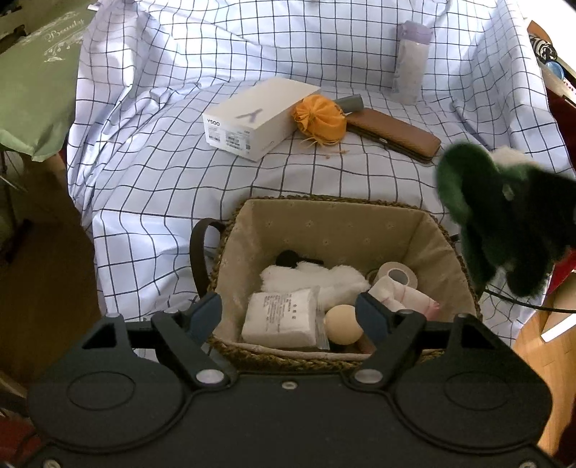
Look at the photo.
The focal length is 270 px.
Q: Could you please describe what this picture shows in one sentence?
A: A black gripper is in front of a lined basket of assorted items on a checked cloth, with a white box, an orange bundle and a brown case behind it and a blurred green shape to the right.
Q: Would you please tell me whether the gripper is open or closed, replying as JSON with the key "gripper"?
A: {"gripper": "open"}
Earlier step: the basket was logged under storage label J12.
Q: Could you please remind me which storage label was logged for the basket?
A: Label J12
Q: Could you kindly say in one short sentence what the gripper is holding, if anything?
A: The gripper isn't holding anything.
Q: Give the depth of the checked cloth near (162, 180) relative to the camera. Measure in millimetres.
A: about 320 millimetres
